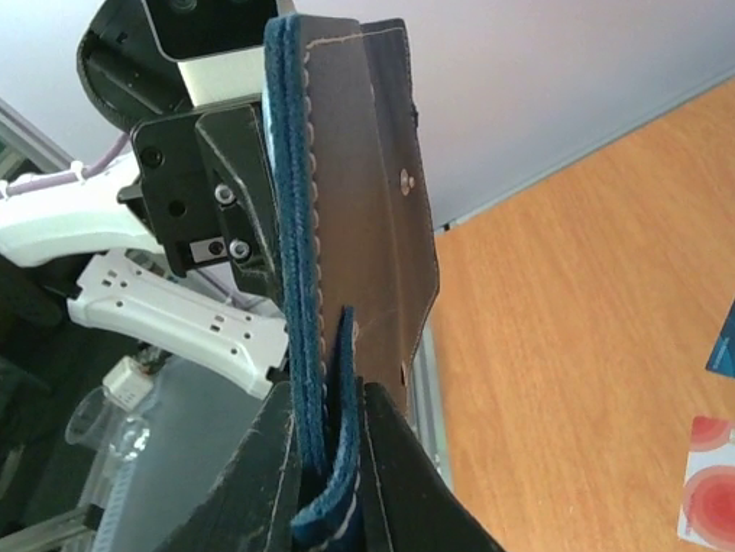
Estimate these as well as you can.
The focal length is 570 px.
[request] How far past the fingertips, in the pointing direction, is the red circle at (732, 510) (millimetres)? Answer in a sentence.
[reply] Along the tool axis, the red circle at (732, 510) sits beyond the tool tip by 173 millimeters.
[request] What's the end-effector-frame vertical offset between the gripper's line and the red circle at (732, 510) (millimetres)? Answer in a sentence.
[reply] Relative to where the jaws point in the wrist view, the red circle at (732, 510) is 259 millimeters down.
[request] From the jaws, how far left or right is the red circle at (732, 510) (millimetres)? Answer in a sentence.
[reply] The lateral shift required before the jaws line up with the red circle at (732, 510) is 259 millimeters to the right.
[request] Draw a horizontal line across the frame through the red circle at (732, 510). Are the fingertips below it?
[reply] No.
